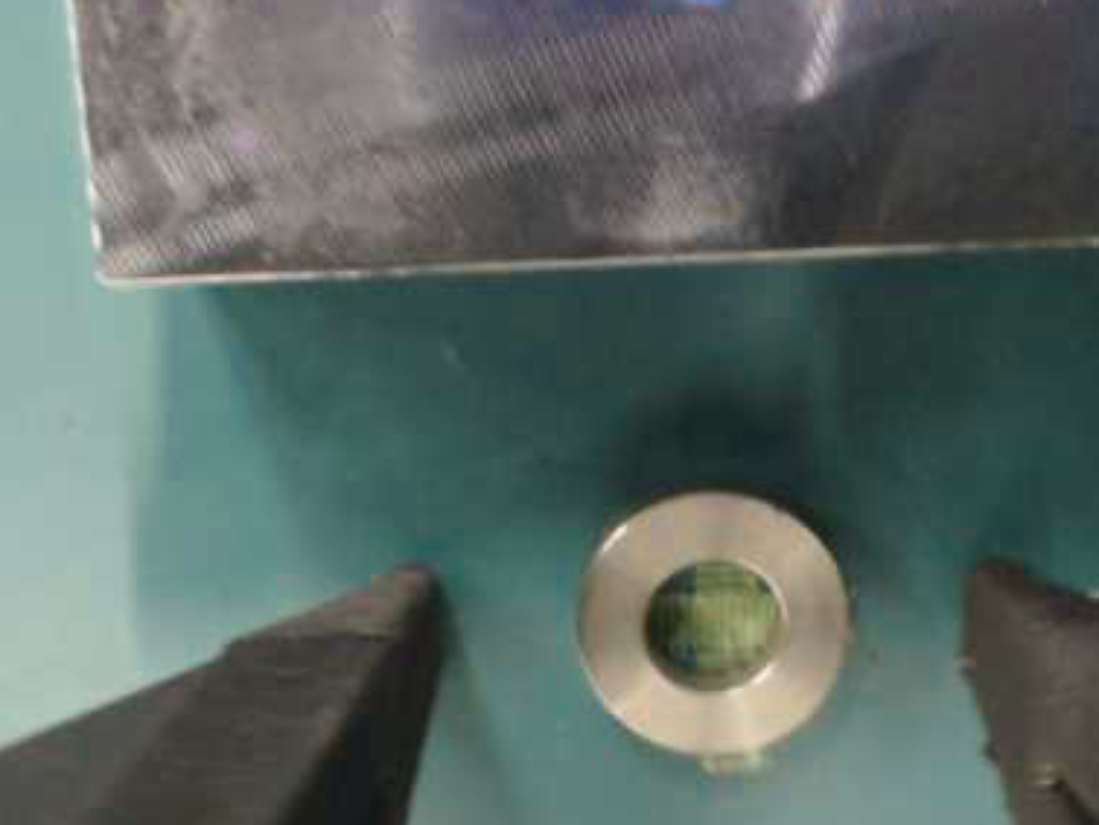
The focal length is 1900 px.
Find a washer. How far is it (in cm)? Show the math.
Location: (715, 625)
Edges: (581, 589), (840, 659)
Span in pixels = √((840 − 581)² + (659 − 589)²) = 268 px
True span ≈ 2.4 cm
Distance from the camera = focal length × true span ÷ span in pixels = 1900 × 2.4 ÷ 268 = 17.0 cm
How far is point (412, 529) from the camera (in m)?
0.166
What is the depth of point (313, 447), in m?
0.164
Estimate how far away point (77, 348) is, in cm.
16.2
